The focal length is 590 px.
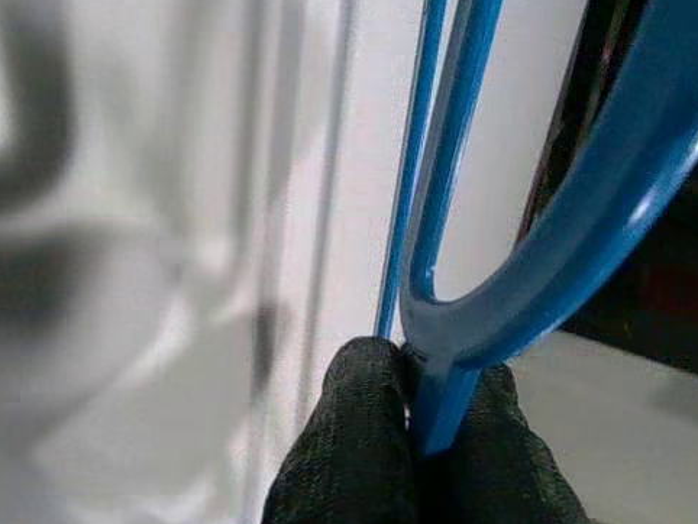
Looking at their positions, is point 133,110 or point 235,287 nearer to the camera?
point 133,110

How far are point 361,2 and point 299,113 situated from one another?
0.112 ft

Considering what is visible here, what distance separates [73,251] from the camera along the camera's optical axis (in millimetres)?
82

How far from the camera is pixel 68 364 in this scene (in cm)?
8.6

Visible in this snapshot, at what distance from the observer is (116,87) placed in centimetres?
8.4

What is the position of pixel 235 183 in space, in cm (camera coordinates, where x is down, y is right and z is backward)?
(-1.5, -2.2, -11.6)

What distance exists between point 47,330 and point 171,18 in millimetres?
50

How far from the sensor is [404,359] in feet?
0.28

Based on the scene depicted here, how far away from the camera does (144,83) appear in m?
0.09

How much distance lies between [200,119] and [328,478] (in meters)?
0.07

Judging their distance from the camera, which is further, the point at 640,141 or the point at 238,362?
the point at 238,362

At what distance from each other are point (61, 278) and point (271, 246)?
56 millimetres

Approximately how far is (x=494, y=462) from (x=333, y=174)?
99 millimetres

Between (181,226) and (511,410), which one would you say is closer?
(511,410)

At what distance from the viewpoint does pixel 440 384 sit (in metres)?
0.07

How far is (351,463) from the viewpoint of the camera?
0.06 m

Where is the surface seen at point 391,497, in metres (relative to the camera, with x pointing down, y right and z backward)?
(0.024, 0.004, -0.060)

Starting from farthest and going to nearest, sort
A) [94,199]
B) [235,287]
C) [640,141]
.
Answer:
[235,287], [94,199], [640,141]

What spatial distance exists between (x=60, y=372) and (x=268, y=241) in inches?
2.20

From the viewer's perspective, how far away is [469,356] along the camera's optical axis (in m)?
0.06

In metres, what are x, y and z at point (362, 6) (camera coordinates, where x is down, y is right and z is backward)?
(-0.061, 0.003, -0.143)

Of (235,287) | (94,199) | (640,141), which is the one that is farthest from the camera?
(235,287)

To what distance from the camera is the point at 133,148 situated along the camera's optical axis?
8.9cm
